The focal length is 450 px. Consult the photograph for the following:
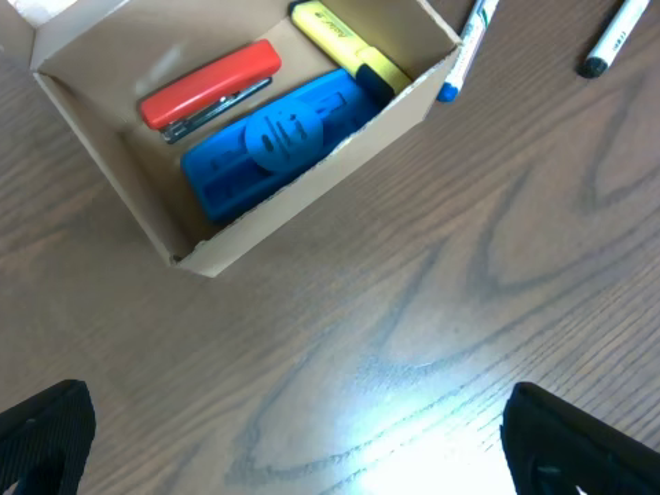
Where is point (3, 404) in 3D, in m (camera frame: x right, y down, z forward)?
(-0.235, 0.113, 0.300)

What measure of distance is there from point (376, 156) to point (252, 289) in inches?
5.21

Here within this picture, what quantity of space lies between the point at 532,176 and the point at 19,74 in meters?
0.401

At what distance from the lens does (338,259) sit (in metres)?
0.320

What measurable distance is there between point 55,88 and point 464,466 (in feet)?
1.125

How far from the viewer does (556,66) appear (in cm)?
34.3

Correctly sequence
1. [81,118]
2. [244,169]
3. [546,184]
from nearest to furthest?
[81,118] → [244,169] → [546,184]

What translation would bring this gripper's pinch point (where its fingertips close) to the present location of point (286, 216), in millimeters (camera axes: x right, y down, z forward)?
(-20, -54, 201)

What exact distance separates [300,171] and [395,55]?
3.78 inches

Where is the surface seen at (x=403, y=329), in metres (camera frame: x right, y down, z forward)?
(0.050, 0.057, 0.315)

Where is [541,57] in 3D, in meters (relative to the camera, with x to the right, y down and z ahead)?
(0.156, -0.142, 0.344)

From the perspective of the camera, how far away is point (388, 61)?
29.9 centimetres

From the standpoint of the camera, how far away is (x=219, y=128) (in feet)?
1.080

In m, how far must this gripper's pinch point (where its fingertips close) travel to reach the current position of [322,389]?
0.222

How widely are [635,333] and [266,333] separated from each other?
0.828 ft

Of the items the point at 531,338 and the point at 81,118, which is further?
the point at 531,338

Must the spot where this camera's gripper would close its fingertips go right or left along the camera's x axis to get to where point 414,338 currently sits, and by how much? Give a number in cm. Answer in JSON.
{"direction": "right", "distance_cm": 6.7}

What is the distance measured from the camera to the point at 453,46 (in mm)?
239

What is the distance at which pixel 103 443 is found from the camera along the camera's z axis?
298 millimetres

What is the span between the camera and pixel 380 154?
13.04 inches

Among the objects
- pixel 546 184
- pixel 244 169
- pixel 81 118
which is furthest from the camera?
pixel 546 184

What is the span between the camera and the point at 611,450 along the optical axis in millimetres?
68

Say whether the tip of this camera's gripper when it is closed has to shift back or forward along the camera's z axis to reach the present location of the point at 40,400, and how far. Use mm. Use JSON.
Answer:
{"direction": "back", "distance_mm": 18}

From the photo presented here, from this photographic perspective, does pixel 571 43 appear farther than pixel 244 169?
Yes

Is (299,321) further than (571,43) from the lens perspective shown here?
No

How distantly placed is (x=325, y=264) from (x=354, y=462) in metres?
0.135

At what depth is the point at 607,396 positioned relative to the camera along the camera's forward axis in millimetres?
312
